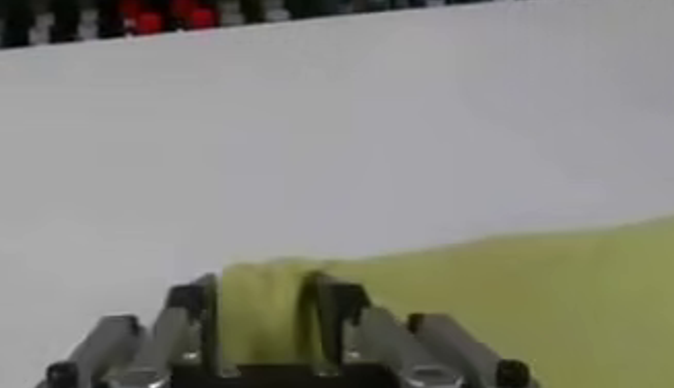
Estimate how far from the lens the cloth at column 268, row 316 is.
Answer:
24.1 centimetres.
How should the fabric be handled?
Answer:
Grip it firmly by a fold and move it slowly so it doesn't slip or bunch up.
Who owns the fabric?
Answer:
The photo can't tell me that.
Which of these is closer to the viewer: the point at column 258, row 5 or the point at column 52, row 285?
Answer:
The point at column 52, row 285.
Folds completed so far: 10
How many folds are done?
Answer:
10 folds.
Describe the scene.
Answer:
A gripper at the bottom of the view has its jaws around a fold of yellow-green cloth, which spreads out to the right. Behind it is a plain white surface, with some dark, red and grey items blurred along the top edge.
